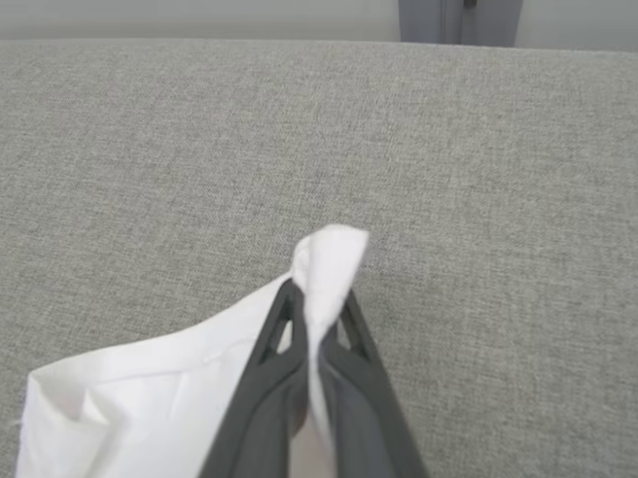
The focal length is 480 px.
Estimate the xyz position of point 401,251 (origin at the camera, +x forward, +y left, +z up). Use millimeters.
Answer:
(171, -29, -4)

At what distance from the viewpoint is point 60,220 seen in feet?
0.652

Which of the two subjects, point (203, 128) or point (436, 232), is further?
point (203, 128)

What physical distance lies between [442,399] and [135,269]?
117mm

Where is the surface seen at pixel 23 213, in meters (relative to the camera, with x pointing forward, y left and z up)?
(0.204, 0.129, 0.011)

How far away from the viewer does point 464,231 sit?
0.172 m

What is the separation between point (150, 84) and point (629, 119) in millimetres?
212

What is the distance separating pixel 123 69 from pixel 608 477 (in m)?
0.262

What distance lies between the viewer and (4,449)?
157 millimetres

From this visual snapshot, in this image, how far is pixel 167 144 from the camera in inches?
8.38

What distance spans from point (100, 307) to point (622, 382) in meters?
0.172

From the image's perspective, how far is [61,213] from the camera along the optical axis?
0.201 m

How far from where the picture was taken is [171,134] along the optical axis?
0.705 ft

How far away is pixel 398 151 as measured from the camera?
0.192m

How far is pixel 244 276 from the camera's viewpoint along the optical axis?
17.4 cm

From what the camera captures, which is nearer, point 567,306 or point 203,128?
point 567,306

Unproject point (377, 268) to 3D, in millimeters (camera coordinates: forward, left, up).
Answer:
(169, -20, -10)

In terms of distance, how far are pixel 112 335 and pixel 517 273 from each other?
0.141m

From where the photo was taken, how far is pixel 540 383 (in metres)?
0.145

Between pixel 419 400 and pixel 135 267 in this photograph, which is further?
pixel 135 267
